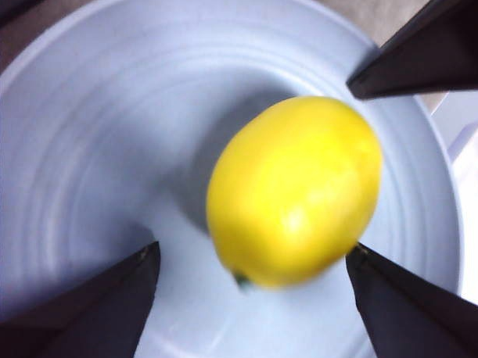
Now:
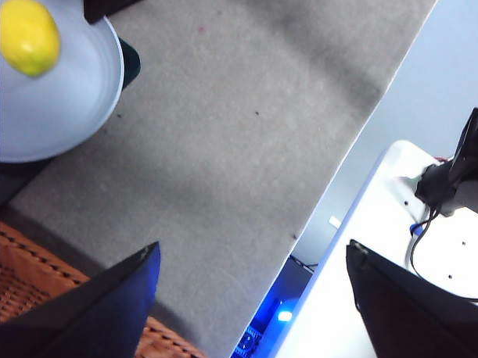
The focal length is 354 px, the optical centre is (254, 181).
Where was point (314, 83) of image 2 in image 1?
[395, 11]
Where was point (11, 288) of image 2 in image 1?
out of view
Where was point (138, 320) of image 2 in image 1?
on the gripper
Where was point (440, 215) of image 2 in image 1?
out of view
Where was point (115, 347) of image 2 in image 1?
on the gripper
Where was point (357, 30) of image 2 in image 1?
out of view
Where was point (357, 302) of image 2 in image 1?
on the gripper
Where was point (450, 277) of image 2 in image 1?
out of view
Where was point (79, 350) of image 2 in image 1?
on the gripper
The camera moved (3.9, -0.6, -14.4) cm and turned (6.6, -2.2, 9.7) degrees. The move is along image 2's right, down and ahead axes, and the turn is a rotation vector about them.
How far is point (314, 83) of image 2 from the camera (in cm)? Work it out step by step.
In image 1: (395, 11)
Lens distortion: small
Corrected for the turn = (395, 11) rotated by (-6.6, 2.2, -9.7) degrees = (377, 35)
Shift in x = 377 - 314 = 63 px
Pixels from centre = 377 - 254 = 123 px
Depth = (focal length · move right - pixels from centre · move ahead) / shift = (354 · 3.9 - 123 · (-14.4)) / 63 = (1380.6 - (-1771.2)) / 63 = 3151.8 / 63 = 50.0 cm
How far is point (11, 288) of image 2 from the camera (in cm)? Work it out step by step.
In image 1: out of view, so can't triangulate
Estimated depth ≈ 34.0 cm
